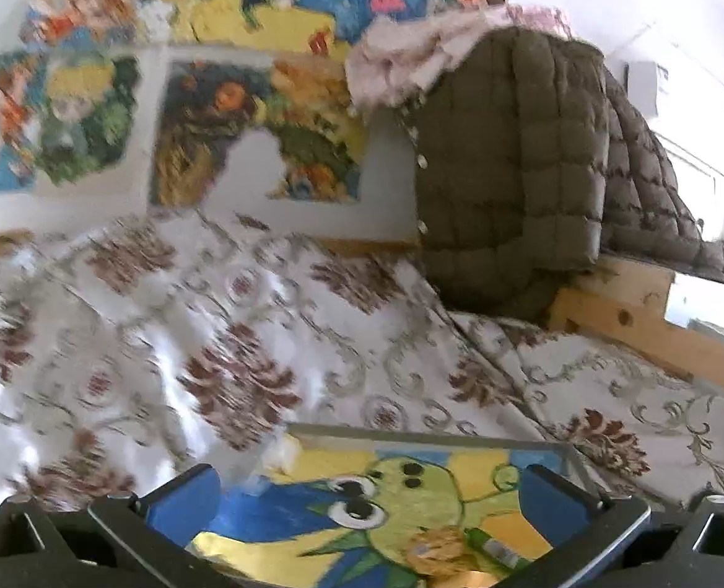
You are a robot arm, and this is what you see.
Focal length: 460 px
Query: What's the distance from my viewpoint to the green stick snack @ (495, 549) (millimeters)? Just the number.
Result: 343
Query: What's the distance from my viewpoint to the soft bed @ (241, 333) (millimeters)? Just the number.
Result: 640
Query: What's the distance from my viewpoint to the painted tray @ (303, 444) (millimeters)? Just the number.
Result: 521
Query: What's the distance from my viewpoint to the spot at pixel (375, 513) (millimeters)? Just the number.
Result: 418
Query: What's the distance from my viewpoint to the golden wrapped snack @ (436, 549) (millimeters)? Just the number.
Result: 356
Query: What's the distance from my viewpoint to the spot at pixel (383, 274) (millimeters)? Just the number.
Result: 1007
